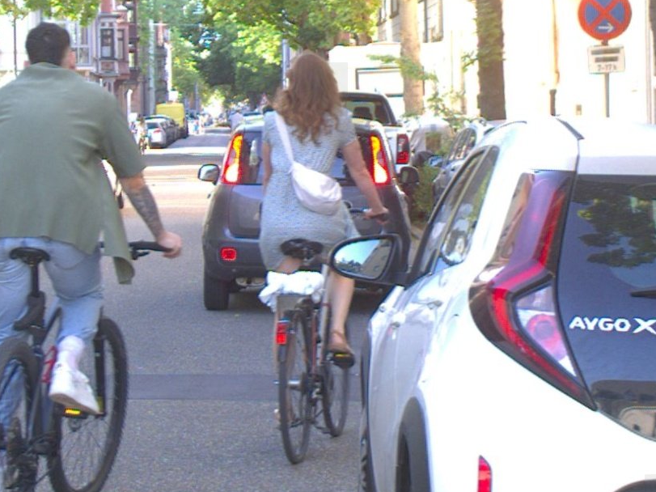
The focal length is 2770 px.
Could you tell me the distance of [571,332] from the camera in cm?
650

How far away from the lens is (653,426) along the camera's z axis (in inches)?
250

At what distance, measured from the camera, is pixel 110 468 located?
1074 cm

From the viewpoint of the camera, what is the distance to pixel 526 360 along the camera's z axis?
6.36 m

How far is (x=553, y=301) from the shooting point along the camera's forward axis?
21.3ft

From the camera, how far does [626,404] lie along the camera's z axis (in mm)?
6260

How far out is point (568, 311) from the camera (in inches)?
254

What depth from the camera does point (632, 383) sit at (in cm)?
629

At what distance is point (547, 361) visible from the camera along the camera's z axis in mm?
6394
